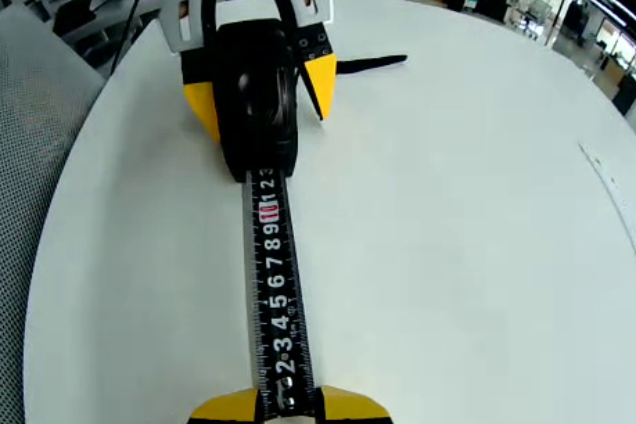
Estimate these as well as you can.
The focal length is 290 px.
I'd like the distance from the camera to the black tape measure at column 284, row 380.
11.5 centimetres
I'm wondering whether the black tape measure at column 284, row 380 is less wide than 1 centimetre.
no
